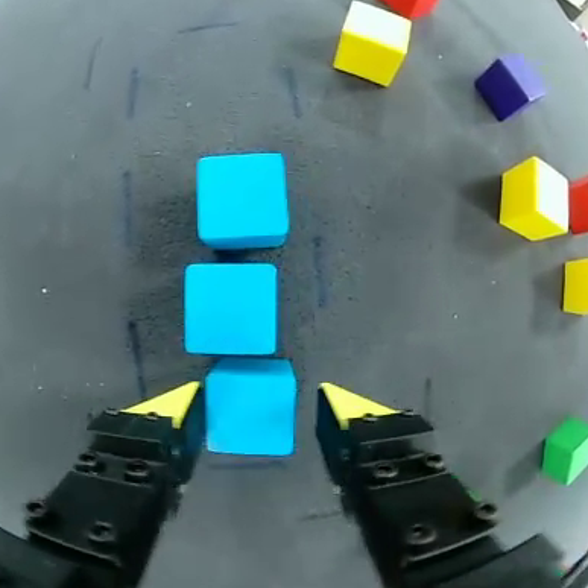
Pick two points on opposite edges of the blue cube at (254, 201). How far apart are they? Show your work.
Real size ~ 3.0 cm
Edge pixels: (198, 201), (286, 201)
Size in the image = 286 - 198 = 88 px
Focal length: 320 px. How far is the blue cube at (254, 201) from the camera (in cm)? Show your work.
Depth = focal length * real size / size in the image = 320 * 3.0 / 88 = 10.9 cm
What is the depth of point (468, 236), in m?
0.132
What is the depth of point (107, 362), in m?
0.132
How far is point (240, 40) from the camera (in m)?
0.146
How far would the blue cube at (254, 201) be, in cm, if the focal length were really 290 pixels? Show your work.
Depth = focal length * real size / size in the image = 290 * 3.0 / 88 = 9.9 cm
